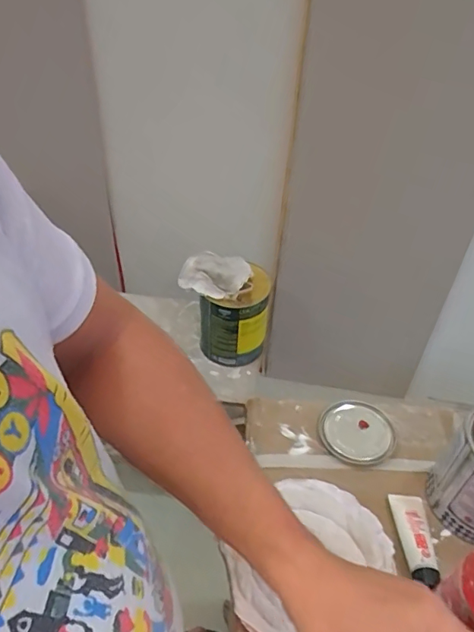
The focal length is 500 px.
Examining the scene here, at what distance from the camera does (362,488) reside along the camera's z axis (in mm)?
590

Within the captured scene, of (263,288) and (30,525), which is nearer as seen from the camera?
(30,525)

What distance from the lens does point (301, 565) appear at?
1.044 ft

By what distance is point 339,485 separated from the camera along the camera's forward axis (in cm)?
59.2

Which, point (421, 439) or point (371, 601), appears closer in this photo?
point (371, 601)

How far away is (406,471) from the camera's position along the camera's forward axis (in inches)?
23.97

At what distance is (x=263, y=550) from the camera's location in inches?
12.81

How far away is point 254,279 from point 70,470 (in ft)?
2.910

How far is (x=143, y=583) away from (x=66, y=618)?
0.070m

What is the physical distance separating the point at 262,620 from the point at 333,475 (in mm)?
182

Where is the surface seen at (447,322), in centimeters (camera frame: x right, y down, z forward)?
(65.2, 2.0, 153.9)

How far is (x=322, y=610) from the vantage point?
0.304m

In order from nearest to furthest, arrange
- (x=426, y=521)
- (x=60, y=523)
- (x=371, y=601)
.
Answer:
(x=60, y=523)
(x=371, y=601)
(x=426, y=521)

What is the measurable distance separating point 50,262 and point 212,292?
78.3 cm

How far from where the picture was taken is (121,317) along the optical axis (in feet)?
1.267

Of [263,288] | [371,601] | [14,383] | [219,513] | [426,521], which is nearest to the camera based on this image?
[14,383]

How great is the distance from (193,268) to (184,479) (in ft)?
2.767

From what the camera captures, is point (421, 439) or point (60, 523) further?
point (421, 439)

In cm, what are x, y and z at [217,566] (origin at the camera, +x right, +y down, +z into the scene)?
(-5.0, 65.0, 128.8)

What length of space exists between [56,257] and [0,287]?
10.0cm

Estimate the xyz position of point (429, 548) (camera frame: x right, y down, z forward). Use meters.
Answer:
(0.205, 0.247, 0.527)

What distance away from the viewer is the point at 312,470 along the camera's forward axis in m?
0.613

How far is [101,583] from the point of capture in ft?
0.880
